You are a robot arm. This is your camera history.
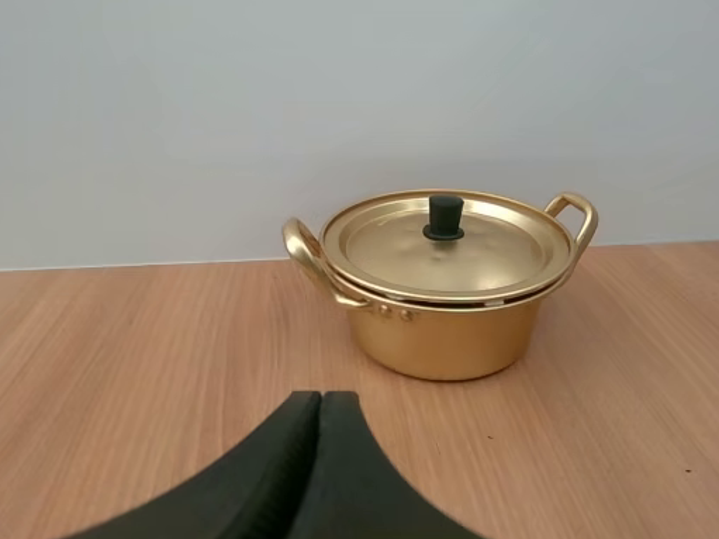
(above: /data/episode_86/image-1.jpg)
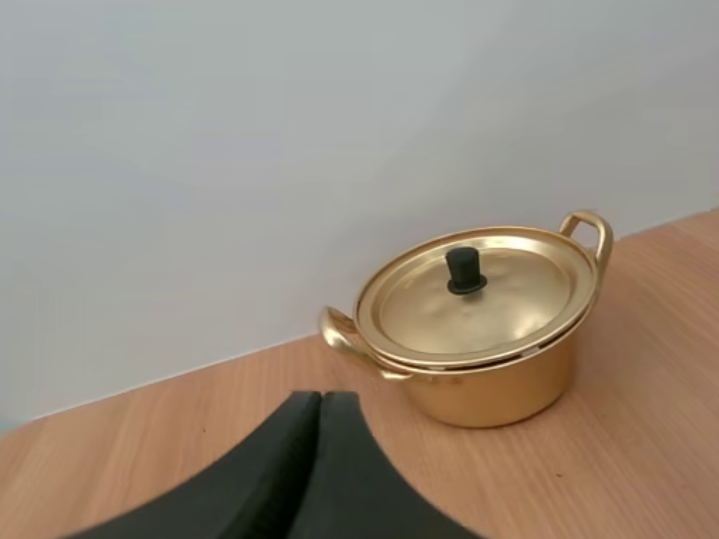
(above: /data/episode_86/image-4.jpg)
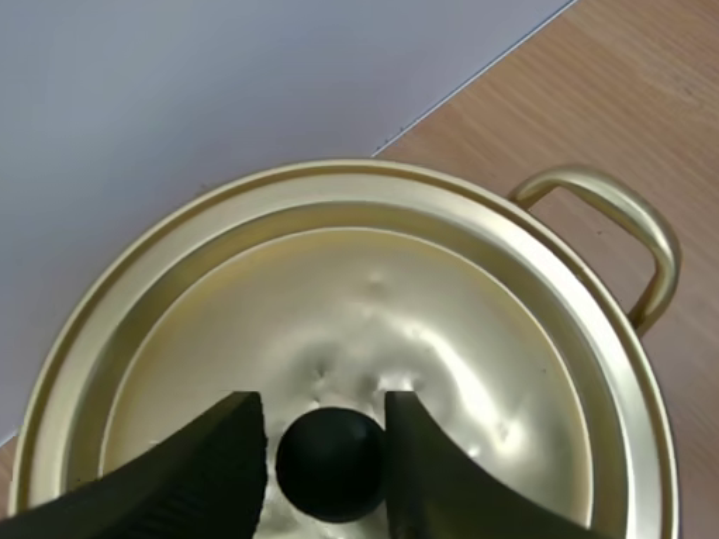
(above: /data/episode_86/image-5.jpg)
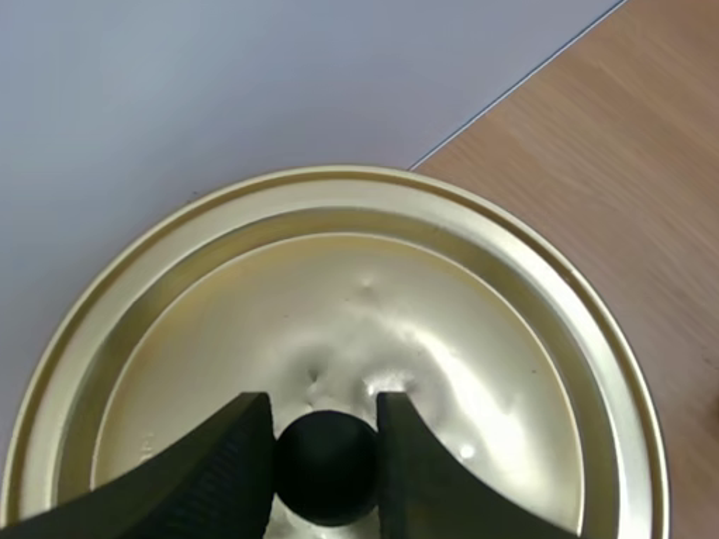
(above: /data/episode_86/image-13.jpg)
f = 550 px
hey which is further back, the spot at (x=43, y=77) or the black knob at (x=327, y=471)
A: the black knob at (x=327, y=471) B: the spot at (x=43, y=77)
B: the spot at (x=43, y=77)
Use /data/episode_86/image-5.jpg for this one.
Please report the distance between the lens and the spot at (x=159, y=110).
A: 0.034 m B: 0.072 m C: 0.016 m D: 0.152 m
D: 0.152 m
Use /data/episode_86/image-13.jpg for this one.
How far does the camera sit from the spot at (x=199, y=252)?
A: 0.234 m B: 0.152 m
B: 0.152 m
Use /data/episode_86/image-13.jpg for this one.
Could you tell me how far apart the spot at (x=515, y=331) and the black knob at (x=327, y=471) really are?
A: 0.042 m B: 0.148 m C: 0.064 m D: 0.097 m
C: 0.064 m
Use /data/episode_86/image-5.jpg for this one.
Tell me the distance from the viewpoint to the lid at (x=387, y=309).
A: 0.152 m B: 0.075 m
A: 0.152 m
